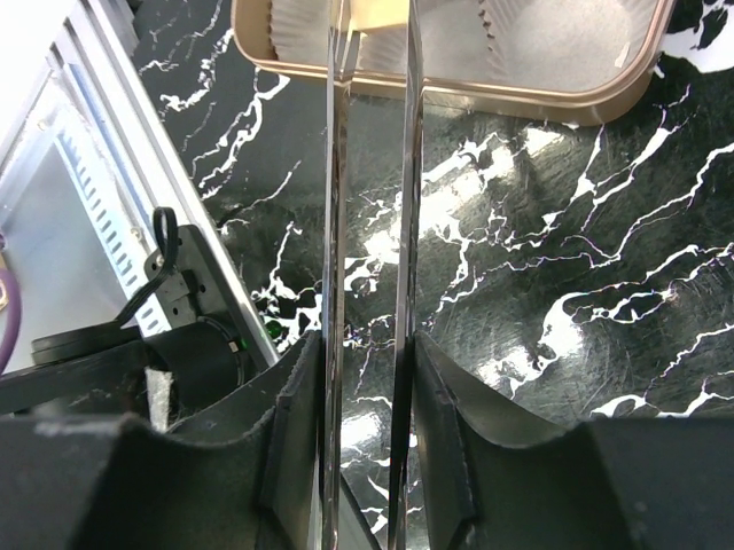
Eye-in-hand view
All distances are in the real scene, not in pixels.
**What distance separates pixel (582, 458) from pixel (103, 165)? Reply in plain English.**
As the crow flies, pixel (582, 458) to pixel (103, 165) is 43.4 cm.

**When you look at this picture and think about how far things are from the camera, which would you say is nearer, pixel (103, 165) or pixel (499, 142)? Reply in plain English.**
Comparing pixel (103, 165) and pixel (499, 142), the smaller distance from the camera belongs to pixel (499, 142).

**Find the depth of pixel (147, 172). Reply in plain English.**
The camera's distance to pixel (147, 172) comes out to 35.3 cm.

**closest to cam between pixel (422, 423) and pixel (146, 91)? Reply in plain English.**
For pixel (422, 423) versus pixel (146, 91), closer to the camera is pixel (422, 423).

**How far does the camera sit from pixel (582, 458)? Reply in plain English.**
In this image, the depth of pixel (582, 458) is roughly 3.5 cm.

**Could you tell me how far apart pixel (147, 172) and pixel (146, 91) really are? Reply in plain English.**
Measured point to point, pixel (147, 172) and pixel (146, 91) are 6.1 cm apart.

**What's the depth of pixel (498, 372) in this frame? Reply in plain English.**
The z-distance from the camera to pixel (498, 372) is 24.2 cm.

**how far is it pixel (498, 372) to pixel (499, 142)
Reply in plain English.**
The straight-line distance between pixel (498, 372) and pixel (499, 142) is 12.0 cm.

